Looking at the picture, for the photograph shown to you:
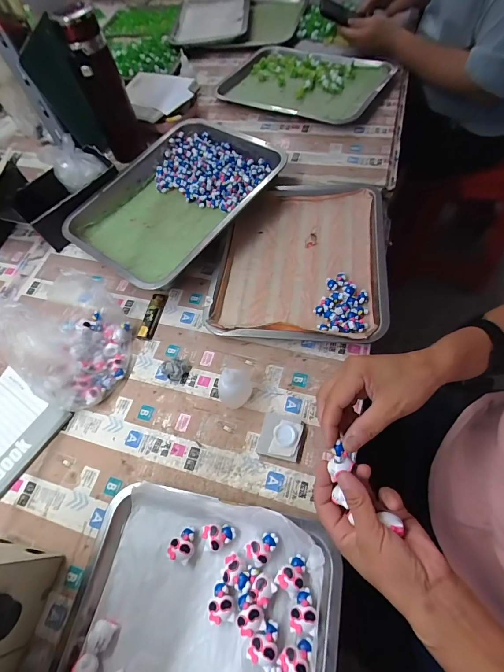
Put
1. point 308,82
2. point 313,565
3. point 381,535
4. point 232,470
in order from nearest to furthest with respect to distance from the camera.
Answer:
point 381,535 < point 313,565 < point 232,470 < point 308,82

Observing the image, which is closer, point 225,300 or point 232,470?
point 232,470

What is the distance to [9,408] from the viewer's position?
0.473 metres

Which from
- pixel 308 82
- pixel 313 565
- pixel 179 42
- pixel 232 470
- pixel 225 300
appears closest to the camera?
pixel 313 565

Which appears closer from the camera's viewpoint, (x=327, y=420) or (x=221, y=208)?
(x=327, y=420)

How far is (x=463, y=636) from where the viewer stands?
25.6 centimetres

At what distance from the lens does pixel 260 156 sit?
23.21 inches

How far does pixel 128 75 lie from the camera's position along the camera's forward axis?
2.541 ft

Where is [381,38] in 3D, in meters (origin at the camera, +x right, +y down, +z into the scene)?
(0.273, -0.627, 0.711)

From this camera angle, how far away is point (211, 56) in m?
0.756

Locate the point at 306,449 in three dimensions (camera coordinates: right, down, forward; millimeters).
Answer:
(66, 138, 411)

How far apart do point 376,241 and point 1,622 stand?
2.003 feet

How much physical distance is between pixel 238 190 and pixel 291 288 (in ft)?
0.655

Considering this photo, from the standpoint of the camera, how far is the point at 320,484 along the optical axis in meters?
0.337

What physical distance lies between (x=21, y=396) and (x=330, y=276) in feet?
1.583

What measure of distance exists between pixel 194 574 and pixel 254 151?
631 mm

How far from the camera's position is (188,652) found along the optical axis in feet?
1.065

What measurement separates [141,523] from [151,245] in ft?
1.399

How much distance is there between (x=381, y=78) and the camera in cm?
67.0

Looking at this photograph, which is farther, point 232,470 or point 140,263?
point 140,263

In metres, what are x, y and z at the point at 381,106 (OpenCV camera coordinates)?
(0.247, -0.438, 0.645)

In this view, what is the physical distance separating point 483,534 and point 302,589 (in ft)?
0.638

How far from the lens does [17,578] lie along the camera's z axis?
12.48 inches
